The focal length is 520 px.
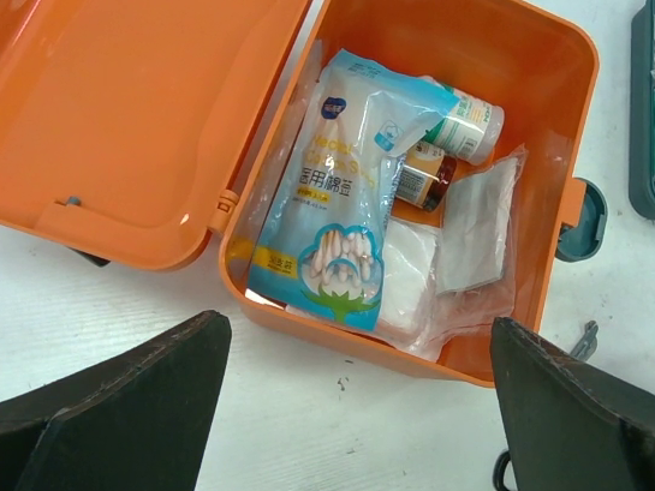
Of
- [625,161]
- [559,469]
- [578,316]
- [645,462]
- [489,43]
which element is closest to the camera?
[645,462]

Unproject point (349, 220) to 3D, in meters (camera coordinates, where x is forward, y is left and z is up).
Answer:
(0.325, -0.014, 0.016)

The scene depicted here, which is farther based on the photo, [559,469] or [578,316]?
[578,316]

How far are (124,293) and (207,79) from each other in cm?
15.0

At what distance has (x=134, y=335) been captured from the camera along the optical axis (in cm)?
34.2

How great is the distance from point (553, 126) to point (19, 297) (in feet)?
1.135

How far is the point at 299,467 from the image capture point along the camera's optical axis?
1.094 feet

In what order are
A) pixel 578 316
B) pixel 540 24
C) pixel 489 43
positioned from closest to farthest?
pixel 540 24, pixel 489 43, pixel 578 316

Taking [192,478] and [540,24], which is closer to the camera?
[192,478]

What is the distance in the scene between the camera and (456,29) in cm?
32.8

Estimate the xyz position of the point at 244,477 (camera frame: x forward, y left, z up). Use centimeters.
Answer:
(32.8, 5.2, -14.7)

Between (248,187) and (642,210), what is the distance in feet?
1.103

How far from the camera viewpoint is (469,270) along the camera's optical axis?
1.095ft

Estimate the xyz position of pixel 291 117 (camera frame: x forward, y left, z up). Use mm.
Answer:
(291, 19, 70)

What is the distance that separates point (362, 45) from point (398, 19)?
34mm

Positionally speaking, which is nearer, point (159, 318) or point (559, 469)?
point (559, 469)

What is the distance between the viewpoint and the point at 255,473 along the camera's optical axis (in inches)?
12.97

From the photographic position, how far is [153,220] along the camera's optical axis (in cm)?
26.6

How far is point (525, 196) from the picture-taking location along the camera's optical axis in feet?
1.018

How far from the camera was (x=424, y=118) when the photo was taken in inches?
12.47

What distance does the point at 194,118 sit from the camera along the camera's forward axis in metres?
0.282

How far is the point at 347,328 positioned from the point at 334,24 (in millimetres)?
184

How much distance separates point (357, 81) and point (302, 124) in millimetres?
46
